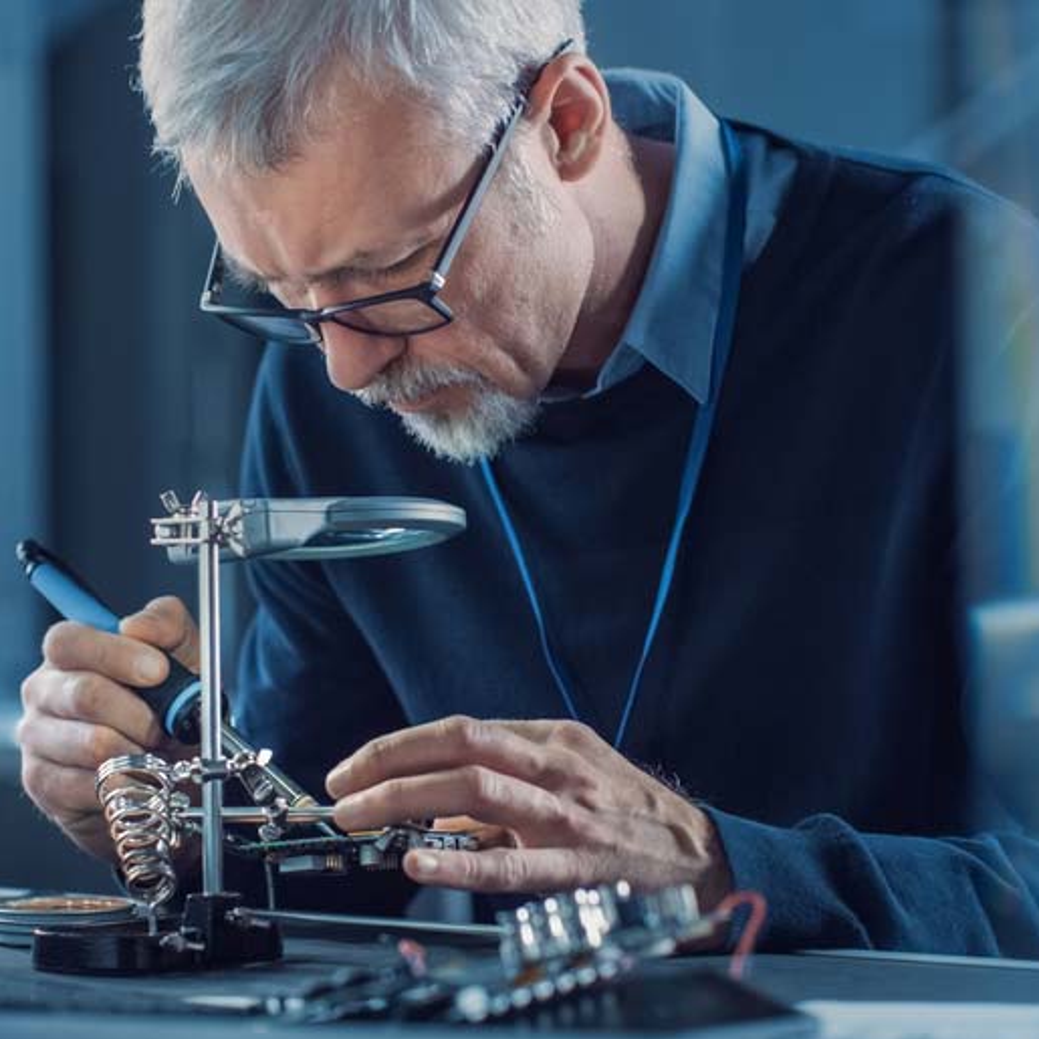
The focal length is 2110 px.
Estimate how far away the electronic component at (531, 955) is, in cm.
73.0
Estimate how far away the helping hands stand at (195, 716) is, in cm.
99.5
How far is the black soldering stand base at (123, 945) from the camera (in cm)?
89.2
